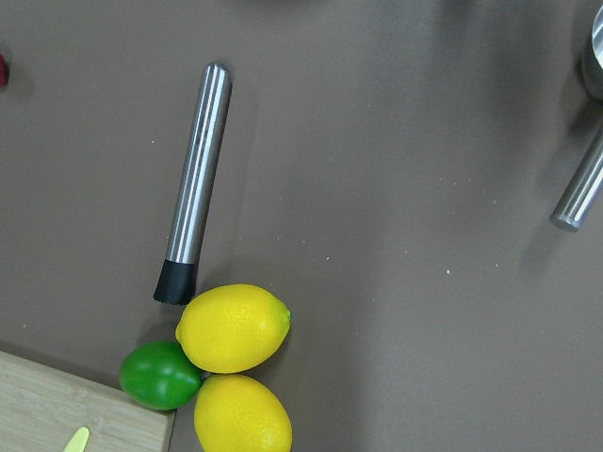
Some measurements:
[request] Depth reading at the spot at pixel [11, 27]? Use centimeters.
[reply] Looks like 42.4 centimetres.
[request] Say whether the spot at pixel [115, 236] is located less than 52 centimetres from the camera that shot this.
[reply] Yes.
[request] Checking: how far is the spot at pixel [433, 117] from the spot at pixel [334, 186]? Use centimeters.
[reply] About 9.7 centimetres apart.
[request] Please report the distance between the lens and the spot at pixel [219, 336]. Use centimeters.
[reply] Maybe 32.6 centimetres.
[request] Where along the depth axis is the spot at pixel [372, 430], counting from the camera? Use centimeters.
[reply] I'd say 35.9 centimetres.
[request] Tell me how far into the scene the spot at pixel [334, 186] sits, measured from the camera. Use centimeters.
[reply] I'd say 36.6 centimetres.
